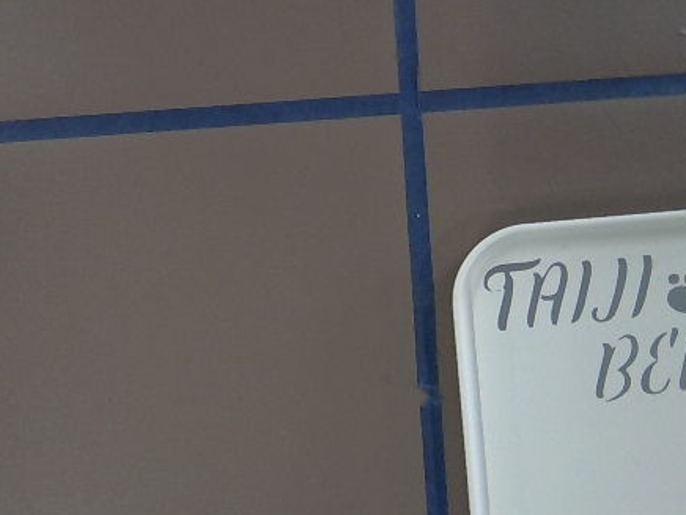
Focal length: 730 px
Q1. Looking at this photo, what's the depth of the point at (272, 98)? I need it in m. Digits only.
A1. 0.337

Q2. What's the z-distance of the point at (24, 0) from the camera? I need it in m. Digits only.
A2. 0.328

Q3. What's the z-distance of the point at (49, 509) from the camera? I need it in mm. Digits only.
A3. 333

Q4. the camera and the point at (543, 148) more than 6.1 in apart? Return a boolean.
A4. True

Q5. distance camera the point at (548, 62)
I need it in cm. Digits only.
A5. 34.5

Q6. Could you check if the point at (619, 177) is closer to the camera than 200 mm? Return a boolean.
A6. False

